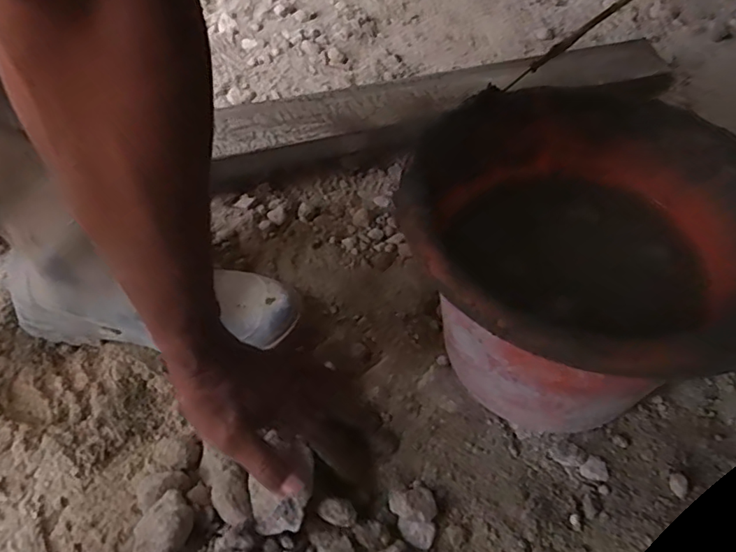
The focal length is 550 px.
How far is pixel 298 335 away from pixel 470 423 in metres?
0.178

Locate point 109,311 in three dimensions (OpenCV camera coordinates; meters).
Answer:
(-0.212, 0.029, 0.464)

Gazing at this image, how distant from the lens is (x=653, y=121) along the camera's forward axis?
0.451 m

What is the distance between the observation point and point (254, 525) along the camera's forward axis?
38.0 cm

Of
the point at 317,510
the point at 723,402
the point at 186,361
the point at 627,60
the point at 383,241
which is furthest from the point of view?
the point at 627,60

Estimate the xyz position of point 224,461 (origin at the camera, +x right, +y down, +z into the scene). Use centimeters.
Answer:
(-10.8, 13.9, 41.9)

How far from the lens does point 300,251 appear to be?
604 mm

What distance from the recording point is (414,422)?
0.473 meters

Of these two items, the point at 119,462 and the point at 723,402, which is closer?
the point at 119,462

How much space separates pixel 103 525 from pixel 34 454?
0.087m

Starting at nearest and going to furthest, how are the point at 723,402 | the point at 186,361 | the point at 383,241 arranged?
the point at 186,361, the point at 723,402, the point at 383,241

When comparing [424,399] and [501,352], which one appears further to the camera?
[424,399]

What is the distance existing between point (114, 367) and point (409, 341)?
266 millimetres

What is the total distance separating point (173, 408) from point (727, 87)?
0.846m

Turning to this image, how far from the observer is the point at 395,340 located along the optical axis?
52.8 cm

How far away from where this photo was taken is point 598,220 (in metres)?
0.467

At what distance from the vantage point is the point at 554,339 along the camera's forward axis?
30.5 centimetres

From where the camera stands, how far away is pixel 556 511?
0.433m

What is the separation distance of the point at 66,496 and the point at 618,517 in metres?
0.429

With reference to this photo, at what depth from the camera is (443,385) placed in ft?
1.621

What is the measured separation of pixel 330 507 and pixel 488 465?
140 mm

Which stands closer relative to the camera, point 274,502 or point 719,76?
point 274,502

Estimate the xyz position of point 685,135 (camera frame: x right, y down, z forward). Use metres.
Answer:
(0.260, -0.115, 0.441)
